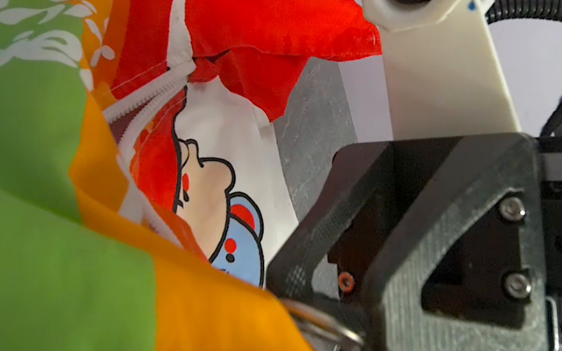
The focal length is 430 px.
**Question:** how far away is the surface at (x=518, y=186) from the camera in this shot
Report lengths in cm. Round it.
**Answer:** About 12 centimeters.

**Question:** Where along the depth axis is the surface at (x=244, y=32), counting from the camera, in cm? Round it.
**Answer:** About 37 centimeters.

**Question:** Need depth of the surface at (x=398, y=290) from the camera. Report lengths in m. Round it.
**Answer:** About 0.09 meters.

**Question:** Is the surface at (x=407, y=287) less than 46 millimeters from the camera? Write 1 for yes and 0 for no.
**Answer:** 0

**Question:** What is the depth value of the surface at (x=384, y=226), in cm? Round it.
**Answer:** About 15 centimeters.

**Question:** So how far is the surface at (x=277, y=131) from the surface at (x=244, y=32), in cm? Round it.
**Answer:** About 11 centimeters.

